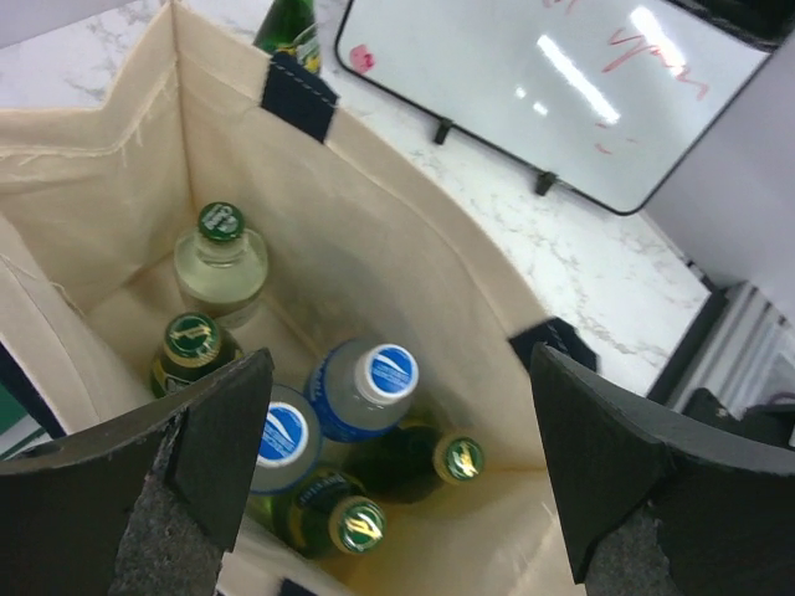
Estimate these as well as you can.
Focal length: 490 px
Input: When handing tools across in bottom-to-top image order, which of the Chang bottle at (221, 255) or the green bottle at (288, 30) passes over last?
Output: the green bottle
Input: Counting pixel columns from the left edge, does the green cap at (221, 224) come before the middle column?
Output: yes
